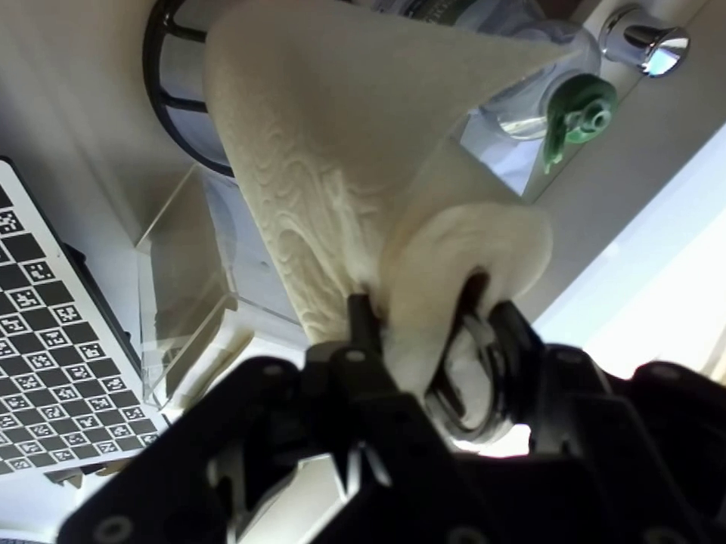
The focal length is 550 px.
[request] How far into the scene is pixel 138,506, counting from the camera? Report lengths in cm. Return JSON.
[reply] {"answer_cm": 8.0}
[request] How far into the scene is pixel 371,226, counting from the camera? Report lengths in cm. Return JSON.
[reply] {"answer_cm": 15.4}
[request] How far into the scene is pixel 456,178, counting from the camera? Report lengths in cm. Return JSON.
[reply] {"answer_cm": 15.0}
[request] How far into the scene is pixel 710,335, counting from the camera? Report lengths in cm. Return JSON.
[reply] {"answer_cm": 289.2}
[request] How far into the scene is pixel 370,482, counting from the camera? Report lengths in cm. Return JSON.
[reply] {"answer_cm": 8.9}
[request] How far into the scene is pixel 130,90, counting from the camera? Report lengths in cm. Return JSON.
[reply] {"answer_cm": 38.6}
